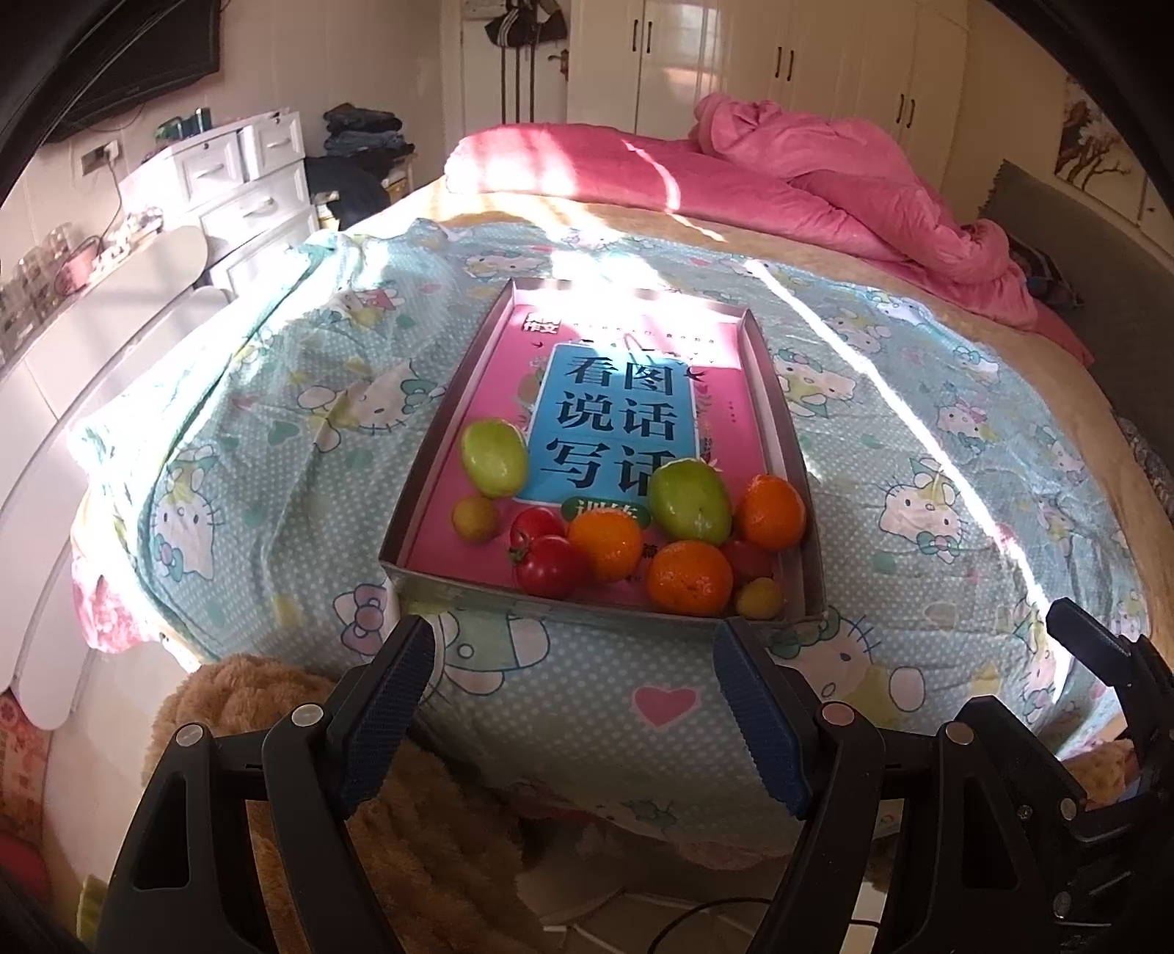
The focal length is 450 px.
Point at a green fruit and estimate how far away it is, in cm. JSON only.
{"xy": [687, 492], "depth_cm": 22.7}
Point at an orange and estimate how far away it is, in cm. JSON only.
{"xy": [690, 574], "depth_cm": 20.0}
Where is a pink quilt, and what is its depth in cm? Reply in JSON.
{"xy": [829, 183], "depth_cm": 65.0}
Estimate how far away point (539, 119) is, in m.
2.281
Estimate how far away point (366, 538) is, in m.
0.240
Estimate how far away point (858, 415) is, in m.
0.346
